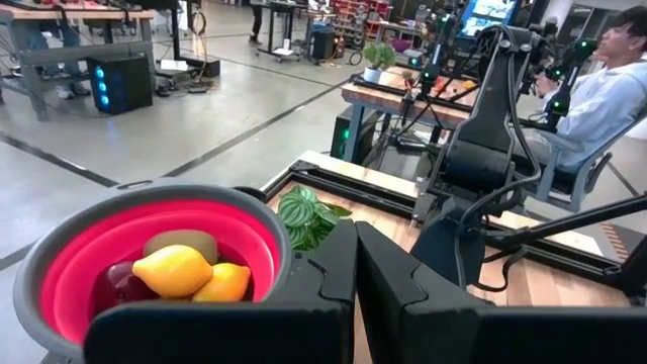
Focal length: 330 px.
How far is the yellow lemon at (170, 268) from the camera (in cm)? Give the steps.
True span ≈ 4.5 cm
Edges: (161, 249), (185, 296)
Span in pixels = sqrt((185 - 161)^2 + (296 - 249)^2) = 53 px
Depth = focal length * true span / span in pixels = 330 * 4.5 / 53 = 28.0 cm
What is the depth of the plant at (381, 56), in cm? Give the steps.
True span ≈ 18.2 cm
Edges: (364, 56), (395, 56)
Span in pixels = 395 - 364 = 31 px
Depth = focal length * true span / span in pixels = 330 * 18.2 / 31 = 193.7 cm
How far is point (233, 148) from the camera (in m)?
2.815
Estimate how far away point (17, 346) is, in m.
1.181
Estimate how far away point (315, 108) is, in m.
4.008
